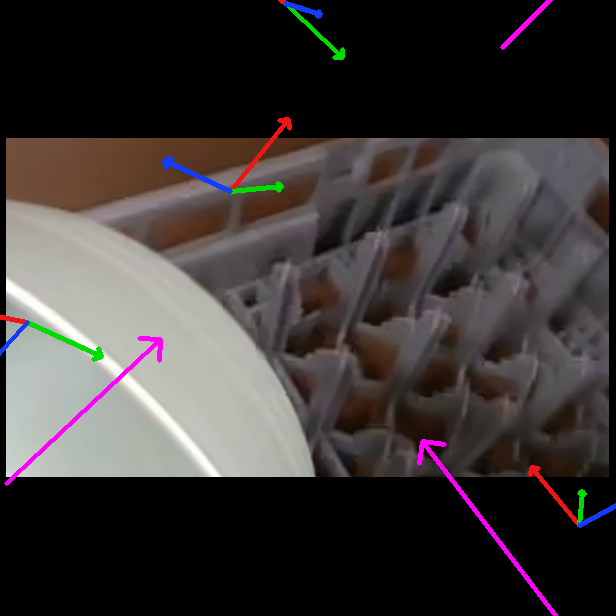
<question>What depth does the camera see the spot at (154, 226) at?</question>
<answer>It's 32.4 centimeters away.</answer>
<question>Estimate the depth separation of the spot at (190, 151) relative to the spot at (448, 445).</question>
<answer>The spot at (190, 151) is 6.4 centimeters farther back.</answer>
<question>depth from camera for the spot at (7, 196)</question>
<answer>Somewhere near 36.2 centimeters.</answer>
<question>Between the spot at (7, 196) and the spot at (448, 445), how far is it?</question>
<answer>Roughly 27.4 centimeters in a straight line.</answer>
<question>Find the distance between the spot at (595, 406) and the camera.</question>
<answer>Approximately 38.8 centimeters.</answer>
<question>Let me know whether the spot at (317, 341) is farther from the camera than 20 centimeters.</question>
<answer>yep</answer>
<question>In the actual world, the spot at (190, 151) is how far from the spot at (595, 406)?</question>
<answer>Roughly 29.1 centimeters.</answer>
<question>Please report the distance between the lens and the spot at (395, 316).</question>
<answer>It's about 40.3 centimeters away.</answer>
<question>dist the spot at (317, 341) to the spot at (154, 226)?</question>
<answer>It's about 11.5 centimeters.</answer>
